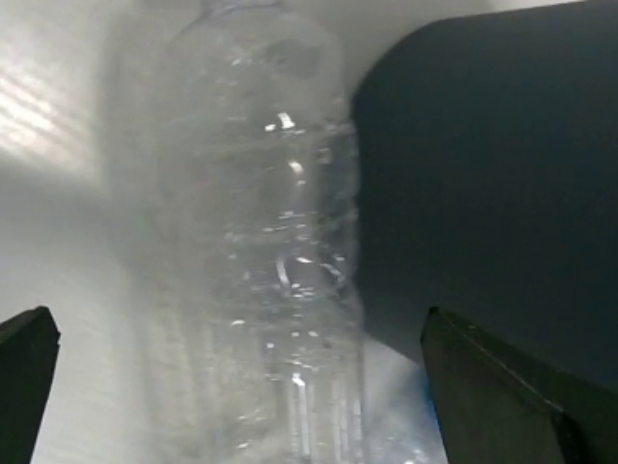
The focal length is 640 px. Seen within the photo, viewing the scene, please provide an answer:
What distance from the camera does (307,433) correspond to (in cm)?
21.0

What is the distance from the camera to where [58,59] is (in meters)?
0.188

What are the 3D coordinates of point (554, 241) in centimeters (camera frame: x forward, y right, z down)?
(18.2, 6.8, 0.3)

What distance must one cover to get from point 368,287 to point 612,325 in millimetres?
105

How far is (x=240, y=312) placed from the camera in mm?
194

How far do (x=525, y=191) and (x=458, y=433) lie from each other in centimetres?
9.0

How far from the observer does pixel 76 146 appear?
197mm

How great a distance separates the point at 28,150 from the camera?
0.187 meters

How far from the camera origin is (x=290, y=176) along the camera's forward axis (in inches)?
7.24

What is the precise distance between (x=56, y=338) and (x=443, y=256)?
0.414 feet

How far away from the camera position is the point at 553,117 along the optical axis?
19.3cm

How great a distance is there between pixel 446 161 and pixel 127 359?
0.130 m

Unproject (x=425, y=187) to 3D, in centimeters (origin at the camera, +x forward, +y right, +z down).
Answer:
(22.3, 3.9, -1.5)

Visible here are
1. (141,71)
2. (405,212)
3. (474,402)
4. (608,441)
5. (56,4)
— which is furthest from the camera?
(405,212)

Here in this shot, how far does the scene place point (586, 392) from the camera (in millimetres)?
95

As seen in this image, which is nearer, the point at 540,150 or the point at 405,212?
the point at 540,150

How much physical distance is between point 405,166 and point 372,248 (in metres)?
0.035

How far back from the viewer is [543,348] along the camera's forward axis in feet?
0.635

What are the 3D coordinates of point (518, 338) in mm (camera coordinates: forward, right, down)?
(201, 64, 33)

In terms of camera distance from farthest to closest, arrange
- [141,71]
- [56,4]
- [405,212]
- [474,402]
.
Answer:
[405,212], [141,71], [56,4], [474,402]

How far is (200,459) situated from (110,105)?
0.144 metres

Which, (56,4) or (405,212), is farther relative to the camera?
(405,212)
